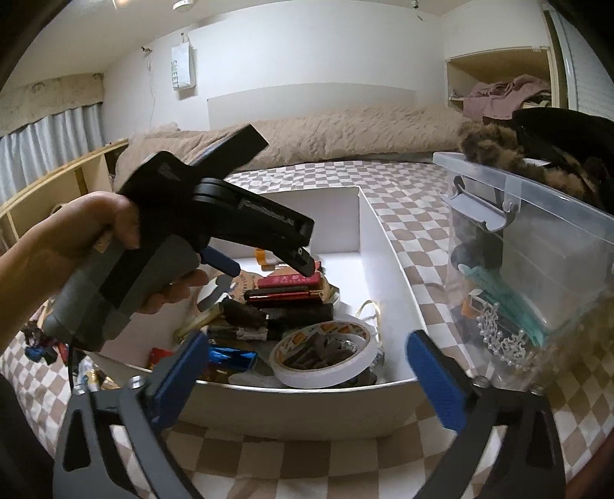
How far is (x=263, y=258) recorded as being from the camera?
0.365m

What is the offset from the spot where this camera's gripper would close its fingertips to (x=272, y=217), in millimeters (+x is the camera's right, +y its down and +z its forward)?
(-25, -67, 22)

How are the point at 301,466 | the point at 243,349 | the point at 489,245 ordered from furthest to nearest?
the point at 243,349
the point at 489,245
the point at 301,466

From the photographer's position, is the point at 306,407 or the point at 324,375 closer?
the point at 306,407

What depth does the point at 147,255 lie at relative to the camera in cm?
13.0

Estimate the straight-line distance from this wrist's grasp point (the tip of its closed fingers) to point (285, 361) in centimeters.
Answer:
7.2

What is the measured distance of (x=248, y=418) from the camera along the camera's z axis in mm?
126

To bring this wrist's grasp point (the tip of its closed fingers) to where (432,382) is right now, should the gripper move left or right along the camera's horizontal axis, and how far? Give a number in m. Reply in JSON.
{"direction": "right", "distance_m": 0.048}

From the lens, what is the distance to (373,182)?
0.687 meters

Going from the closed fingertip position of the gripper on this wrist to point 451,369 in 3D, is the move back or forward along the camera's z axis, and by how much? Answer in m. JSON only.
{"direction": "back", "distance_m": 0.058}

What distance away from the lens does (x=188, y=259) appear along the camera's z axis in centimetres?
15.9

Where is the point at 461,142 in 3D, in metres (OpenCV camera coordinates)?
(0.136, -0.109, 0.161)

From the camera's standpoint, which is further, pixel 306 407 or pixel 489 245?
pixel 489 245

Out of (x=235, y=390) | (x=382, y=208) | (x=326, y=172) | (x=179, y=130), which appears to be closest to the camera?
(x=235, y=390)

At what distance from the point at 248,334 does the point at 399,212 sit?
42.5 centimetres

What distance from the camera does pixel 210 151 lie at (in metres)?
0.156

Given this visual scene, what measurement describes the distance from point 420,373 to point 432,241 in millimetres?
366

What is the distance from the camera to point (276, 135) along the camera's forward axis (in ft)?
3.027

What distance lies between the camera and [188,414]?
0.145 metres

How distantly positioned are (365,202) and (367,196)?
0.321 m

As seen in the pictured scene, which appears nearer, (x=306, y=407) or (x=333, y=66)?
(x=306, y=407)

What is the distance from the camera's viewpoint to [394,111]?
0.920m

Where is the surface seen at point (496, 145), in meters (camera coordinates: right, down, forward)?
(0.149, -0.094, 0.127)

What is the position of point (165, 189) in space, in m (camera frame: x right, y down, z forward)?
(-0.085, -0.044, 0.117)

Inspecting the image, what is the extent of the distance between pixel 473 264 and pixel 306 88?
47.34 inches

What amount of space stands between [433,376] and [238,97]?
137.3 cm

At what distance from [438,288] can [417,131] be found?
0.853m
